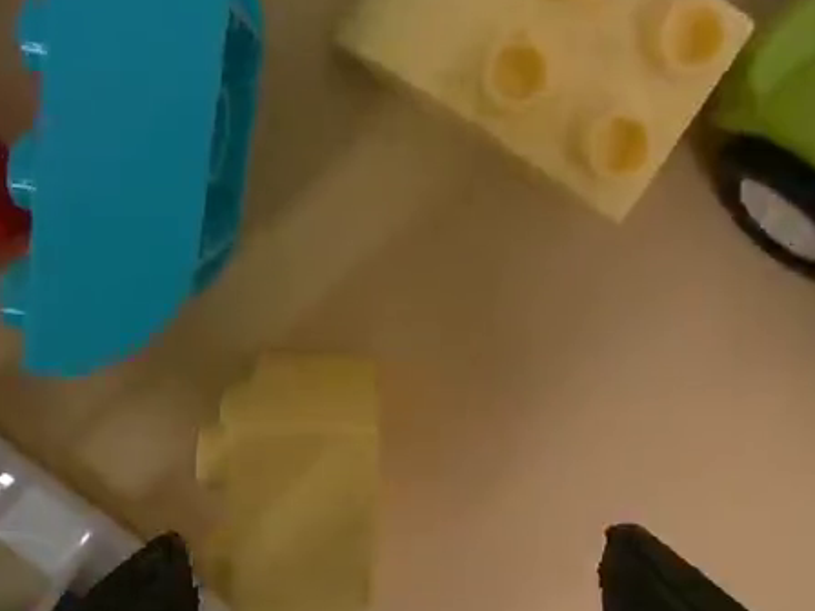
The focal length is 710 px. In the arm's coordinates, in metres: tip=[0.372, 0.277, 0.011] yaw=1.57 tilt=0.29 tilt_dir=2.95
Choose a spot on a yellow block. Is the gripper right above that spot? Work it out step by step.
Yellow block: at (301, 550)
Where the gripper would land: (390, 472)
Error right in the image ~ -0.014 m
Error up in the image ~ 0.002 m
Image right, in the arm's axes = (cos(yaw), sin(yaw)) = (cos(1.57), sin(1.57)) = (0.001, 1.000)
Image up, in the arm's axes = (-sin(yaw), cos(yaw)) = (-1.000, 0.001)
Move = error right * image right + error up * image up = -0.014 * (0.001, 1.000) + 0.002 * (-1.000, 0.001) = (-0.002, -0.014) m
Goal = tip + move = (0.372, 0.277) + (-0.002, -0.014) = (0.370, 0.263) m
Distance to move = sqrt((-0.002)**2 + (-0.014)**2) = 0.014 m
Lined up (within 0.02 m)? 0.014 < 0.02, so yes
